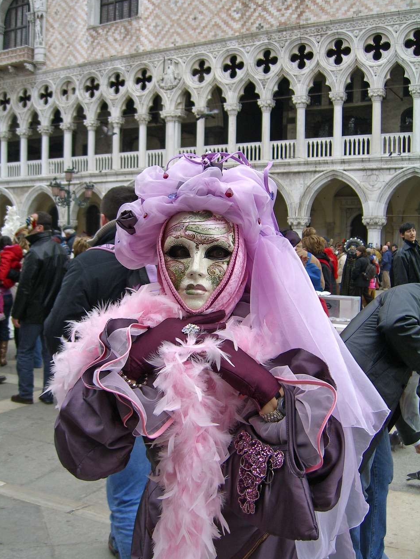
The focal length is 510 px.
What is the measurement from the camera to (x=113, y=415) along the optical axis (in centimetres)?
128

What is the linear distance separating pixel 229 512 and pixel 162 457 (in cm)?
22

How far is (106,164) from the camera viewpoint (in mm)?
19488

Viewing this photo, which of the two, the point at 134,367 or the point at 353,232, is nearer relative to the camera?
the point at 134,367

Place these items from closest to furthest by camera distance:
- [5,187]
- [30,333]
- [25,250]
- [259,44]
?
[30,333], [25,250], [259,44], [5,187]

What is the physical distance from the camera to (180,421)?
4.18ft

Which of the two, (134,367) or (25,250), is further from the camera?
(25,250)

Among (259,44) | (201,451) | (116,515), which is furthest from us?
(259,44)

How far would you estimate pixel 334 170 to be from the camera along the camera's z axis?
15.6 m

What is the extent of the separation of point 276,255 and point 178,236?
0.94ft

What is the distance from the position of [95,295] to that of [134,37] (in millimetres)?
18280

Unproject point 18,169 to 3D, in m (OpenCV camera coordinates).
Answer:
(-8.35, -4.78, 22.09)

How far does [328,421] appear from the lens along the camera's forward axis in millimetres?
1239

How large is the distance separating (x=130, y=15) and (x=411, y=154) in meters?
11.8

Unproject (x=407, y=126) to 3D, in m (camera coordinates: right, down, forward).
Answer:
(6.78, -5.25, 17.45)

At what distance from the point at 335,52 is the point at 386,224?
6.07 m

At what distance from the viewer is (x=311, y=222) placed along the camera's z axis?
1974cm

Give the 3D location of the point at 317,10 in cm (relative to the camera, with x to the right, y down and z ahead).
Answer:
(325, -812, 1531)

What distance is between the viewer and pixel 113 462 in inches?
50.5

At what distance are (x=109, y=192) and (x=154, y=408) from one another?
1.81 meters

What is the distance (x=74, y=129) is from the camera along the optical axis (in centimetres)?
2053

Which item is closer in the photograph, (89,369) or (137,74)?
(89,369)

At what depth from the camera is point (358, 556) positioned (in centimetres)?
222
